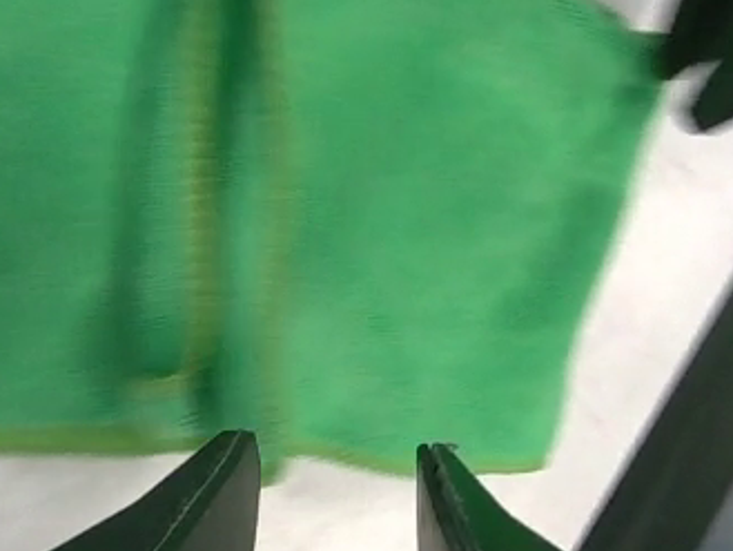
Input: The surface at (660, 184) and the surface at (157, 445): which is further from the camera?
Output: the surface at (660, 184)
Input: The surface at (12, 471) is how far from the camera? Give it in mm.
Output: 198mm
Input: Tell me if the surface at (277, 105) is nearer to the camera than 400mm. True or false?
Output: true
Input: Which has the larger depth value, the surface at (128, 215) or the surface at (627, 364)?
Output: the surface at (627, 364)
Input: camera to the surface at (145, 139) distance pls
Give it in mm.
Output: 195mm
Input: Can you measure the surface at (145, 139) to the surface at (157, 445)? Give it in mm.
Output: 75mm
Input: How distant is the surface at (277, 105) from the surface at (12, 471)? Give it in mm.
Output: 106mm
